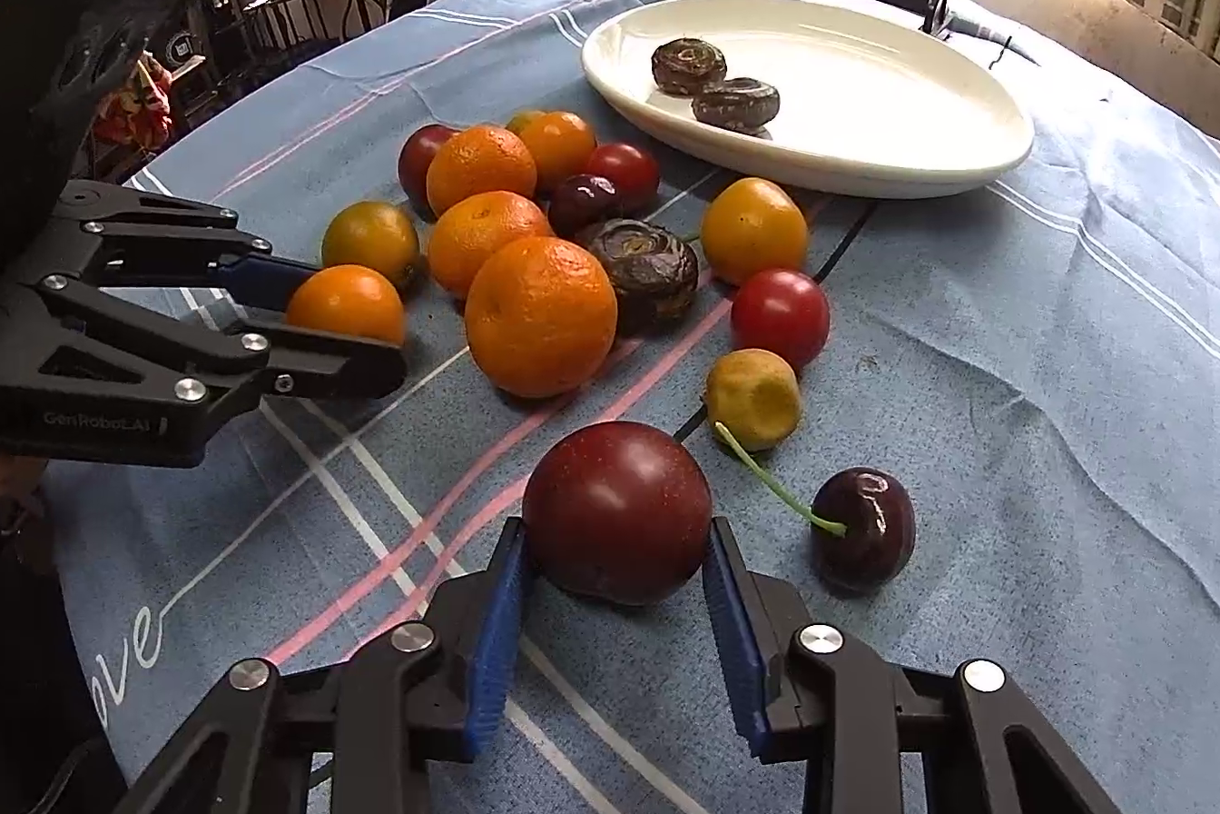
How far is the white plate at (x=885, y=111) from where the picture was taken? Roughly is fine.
27 cm.

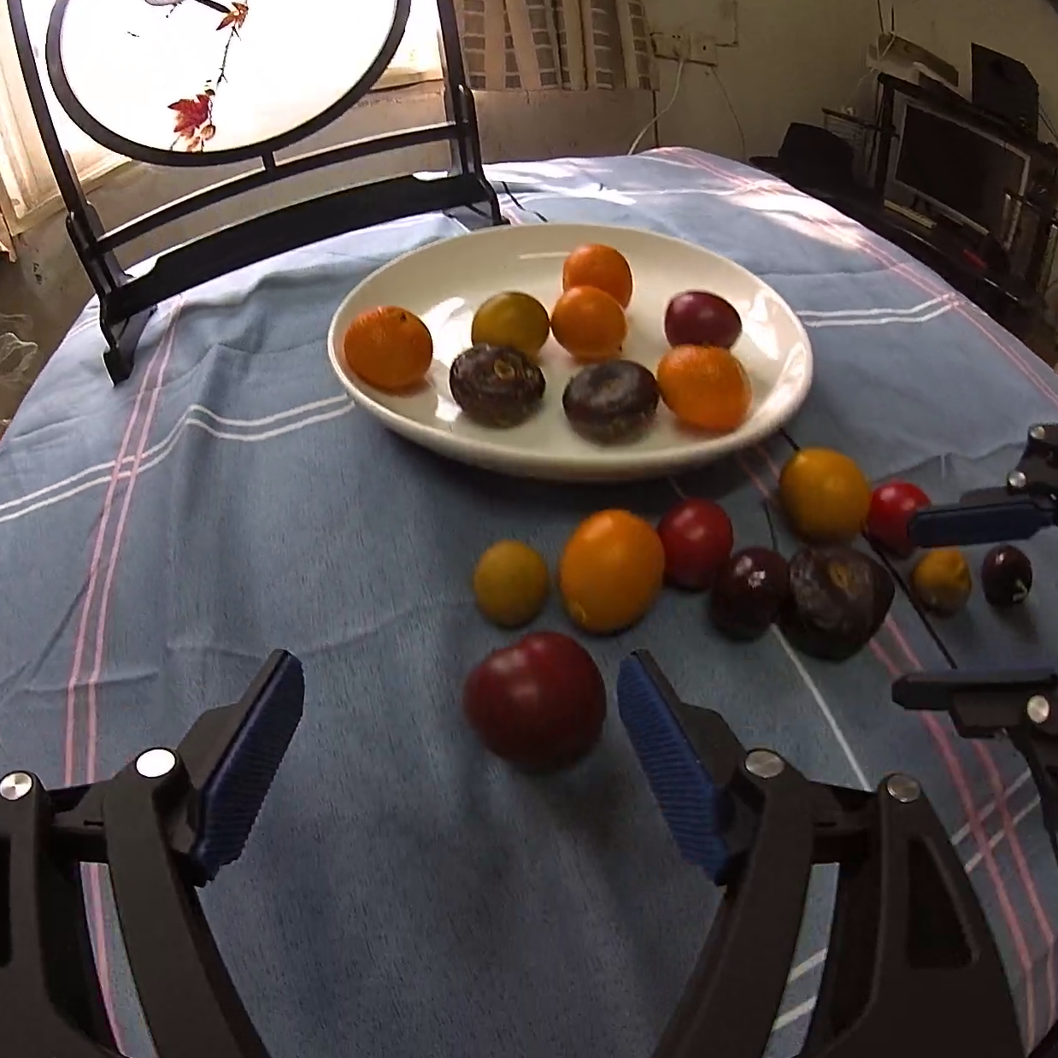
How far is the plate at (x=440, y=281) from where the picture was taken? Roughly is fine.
32 cm.

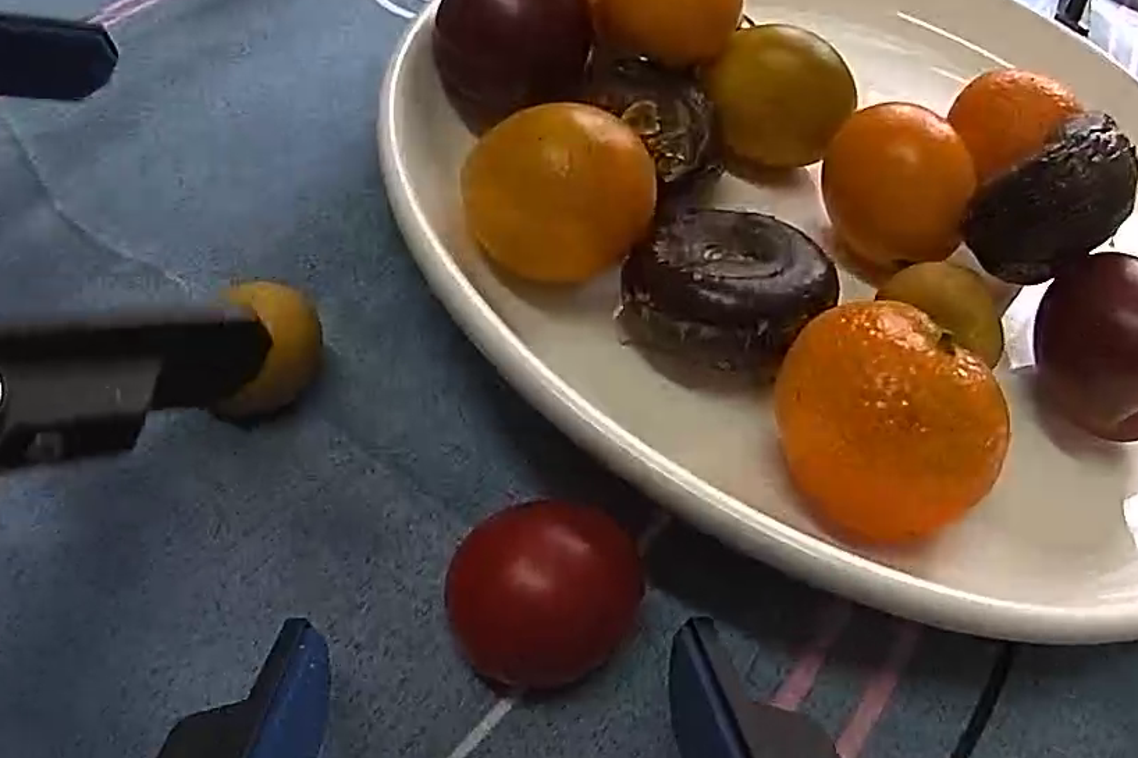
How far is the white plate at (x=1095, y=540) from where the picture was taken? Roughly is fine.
14 cm.

